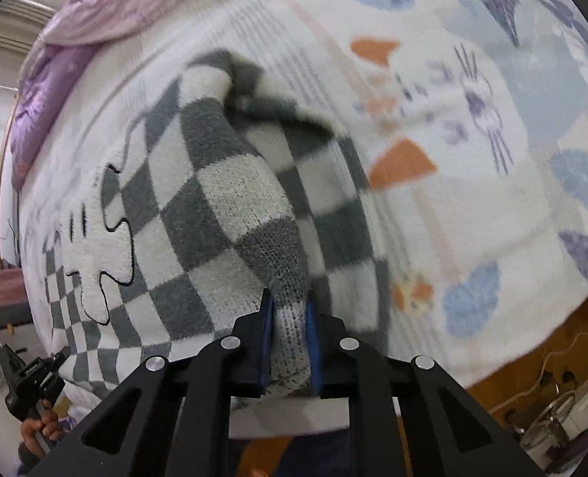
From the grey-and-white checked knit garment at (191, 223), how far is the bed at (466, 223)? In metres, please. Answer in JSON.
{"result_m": 0.20}
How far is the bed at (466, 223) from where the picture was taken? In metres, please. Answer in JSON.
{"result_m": 0.16}
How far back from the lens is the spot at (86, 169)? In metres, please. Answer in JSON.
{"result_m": 0.31}
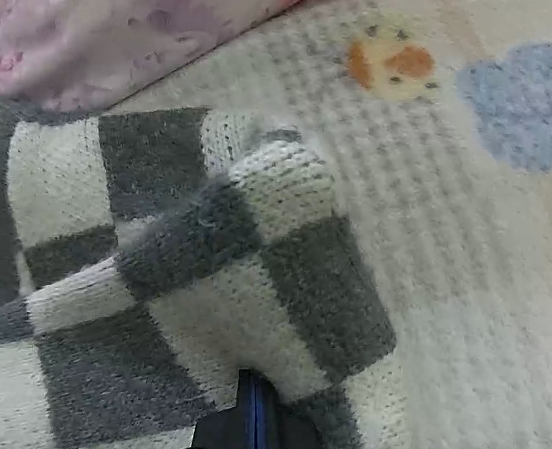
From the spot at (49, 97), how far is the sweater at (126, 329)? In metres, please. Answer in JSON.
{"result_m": 0.13}
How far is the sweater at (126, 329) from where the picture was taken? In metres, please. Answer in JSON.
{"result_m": 0.12}
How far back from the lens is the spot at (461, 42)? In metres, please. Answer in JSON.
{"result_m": 0.15}
